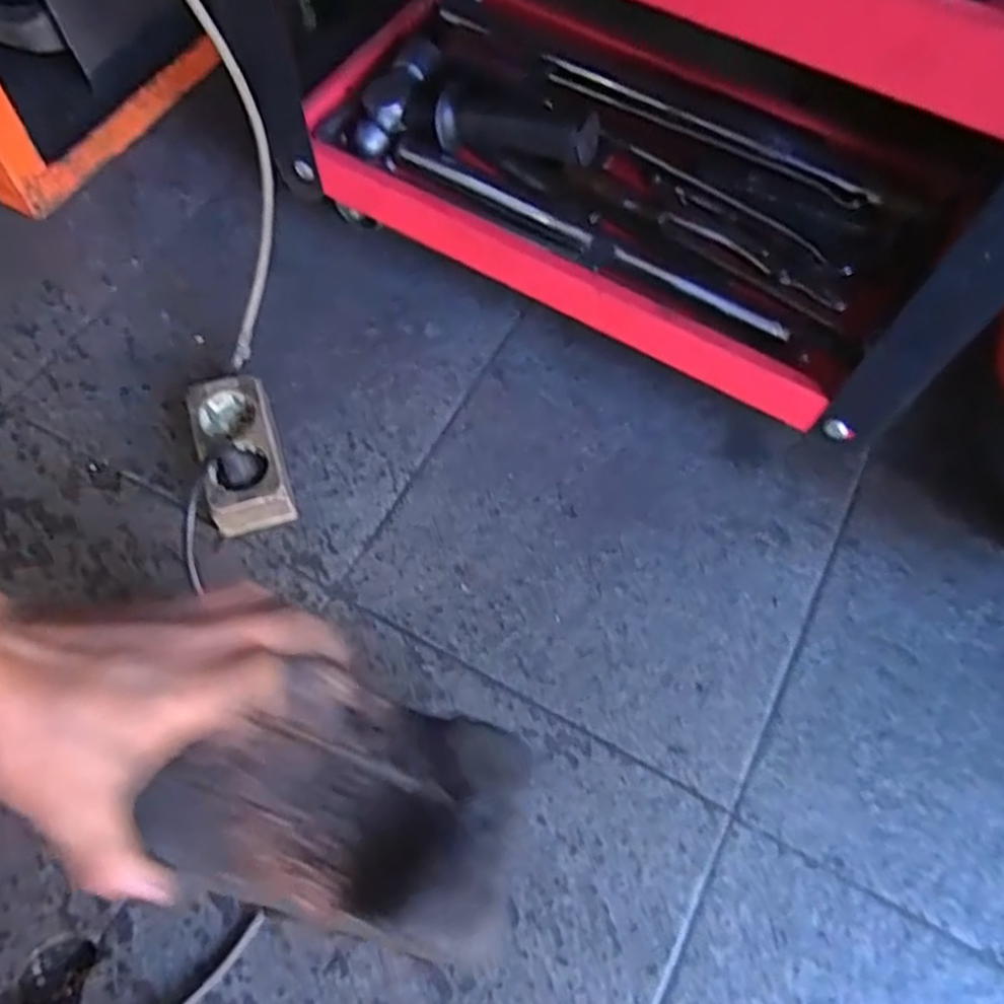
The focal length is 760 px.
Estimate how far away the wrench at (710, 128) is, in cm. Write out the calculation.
Opposite edges: (543, 58), (881, 203)
True size across the view ≈ 29.9 cm
Size in pixels = √((881 − 543)² + (203 − 58)²) = 368 px
Distance from the camera = focal length × true size / size in pixels = 760 × 29.9 / 368 = 61.8 cm
